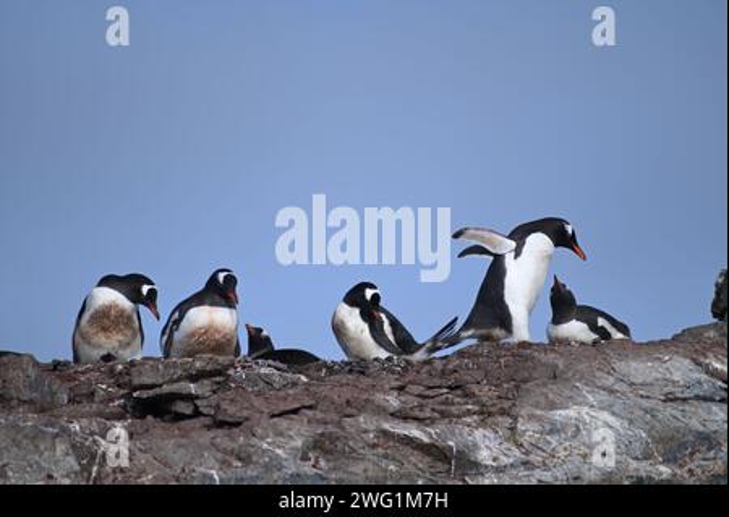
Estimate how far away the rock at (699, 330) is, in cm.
1200.8
